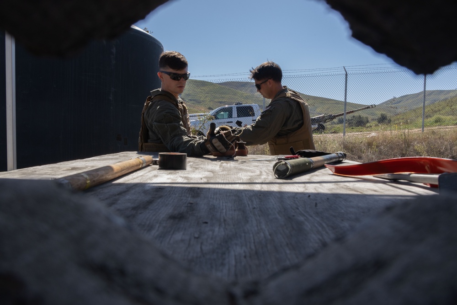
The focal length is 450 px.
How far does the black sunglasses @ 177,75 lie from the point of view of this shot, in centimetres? Approximately 248.3 centimetres.
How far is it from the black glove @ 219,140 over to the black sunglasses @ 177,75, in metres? Approximately 0.592 metres.
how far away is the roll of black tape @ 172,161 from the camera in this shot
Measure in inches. Approximately 66.2 inches.
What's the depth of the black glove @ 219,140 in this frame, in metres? Approximately 2.088 metres.
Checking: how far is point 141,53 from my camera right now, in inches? Approximately 115.4 inches.
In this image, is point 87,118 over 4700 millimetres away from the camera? No.
